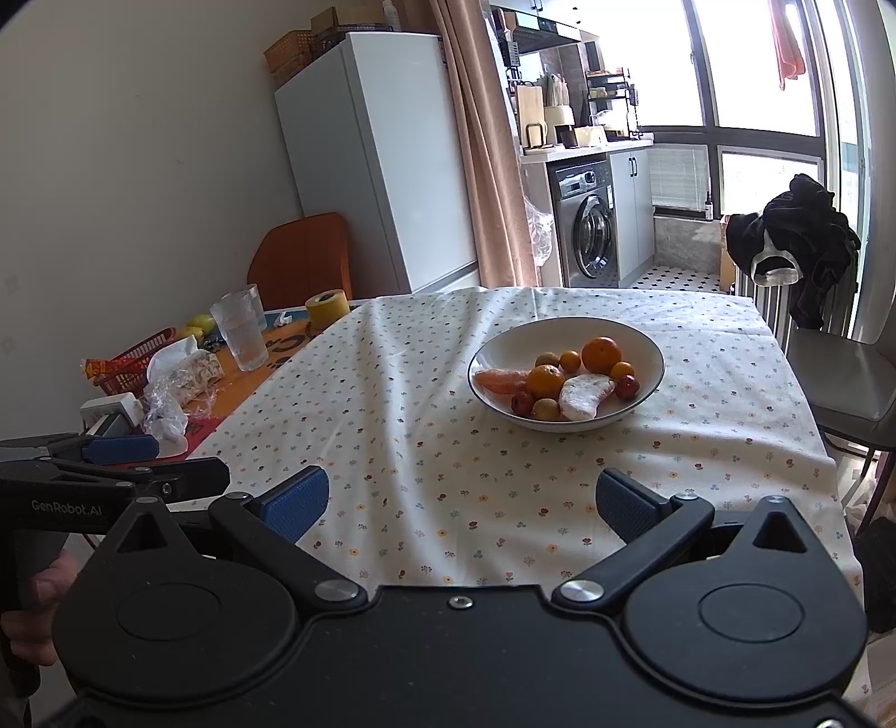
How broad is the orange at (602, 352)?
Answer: To grasp the orange at (602, 352), the gripper must open about 0.042 m.
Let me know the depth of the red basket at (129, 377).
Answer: The z-distance from the camera to the red basket at (129, 377) is 0.617 m.
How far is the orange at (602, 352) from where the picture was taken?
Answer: From the lens, the orange at (602, 352) is about 0.423 m away.
